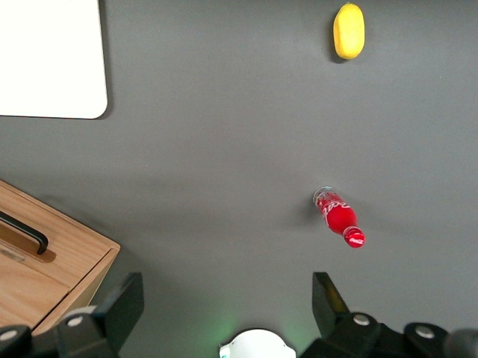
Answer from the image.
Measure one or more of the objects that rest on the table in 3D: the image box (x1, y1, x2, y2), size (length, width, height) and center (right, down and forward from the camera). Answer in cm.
- red soda bottle: [313, 186, 366, 248], [4.3, 3.7, 18.9], [17.0, 5.5, 50.8] cm

